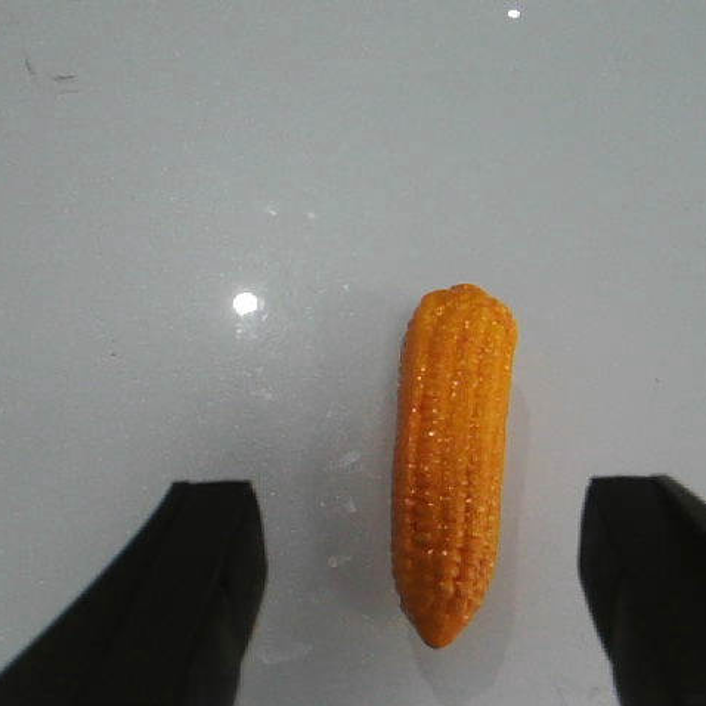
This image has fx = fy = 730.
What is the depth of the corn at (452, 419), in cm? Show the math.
Real span ≈ 13.6 cm
Edges: (433, 646), (464, 285)
Apparent span = sqrt((464 - 433)^2 + (646 - 285)^2) = 362 px
Depth = focal length * real span / apparent span = 730 * 13.6 / 362 = 27.4 cm
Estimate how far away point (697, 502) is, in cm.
9.8
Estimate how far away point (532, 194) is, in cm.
37.3
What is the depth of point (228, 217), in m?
0.356
